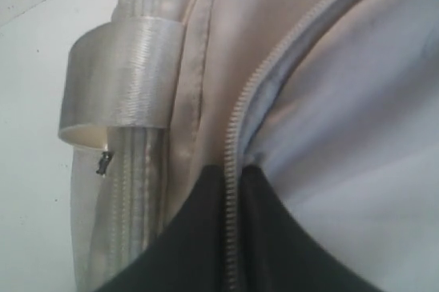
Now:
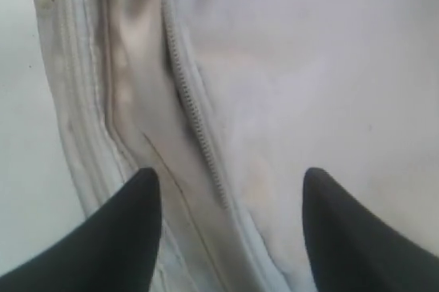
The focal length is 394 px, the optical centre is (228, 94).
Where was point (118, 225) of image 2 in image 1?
on the gripper
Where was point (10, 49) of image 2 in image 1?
[48, 174]
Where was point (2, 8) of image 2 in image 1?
[49, 130]
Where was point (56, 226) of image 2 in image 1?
out of view
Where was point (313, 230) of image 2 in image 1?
on the gripper
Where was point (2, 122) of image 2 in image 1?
[21, 255]
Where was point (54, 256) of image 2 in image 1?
on the gripper
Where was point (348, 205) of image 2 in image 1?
on the gripper
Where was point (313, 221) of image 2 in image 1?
on the gripper
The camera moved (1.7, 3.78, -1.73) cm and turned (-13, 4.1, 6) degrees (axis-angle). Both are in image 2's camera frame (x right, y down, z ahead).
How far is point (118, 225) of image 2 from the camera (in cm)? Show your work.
In image 1: it moves with the camera, so can't triangulate
Estimated depth ≈ 8.5 cm
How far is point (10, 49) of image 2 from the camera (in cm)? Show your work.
In image 1: (48, 174)
Lens distortion: small
With the camera's turn undone = (48, 174) rotated by (13, -4.1, -6) degrees = (23, 105)
Shift in y = 105 - 49 = 56 px
Pixels from centre = 105 - 94 = 11 px
Depth = (focal length × move down - pixels from centre × move ahead) / shift = (394 × 3.78 - 11 × (-1.73)) / 56 = (1489.32 - (-19.03)) / 56 = 1508.35 / 56 = 26.9 cm
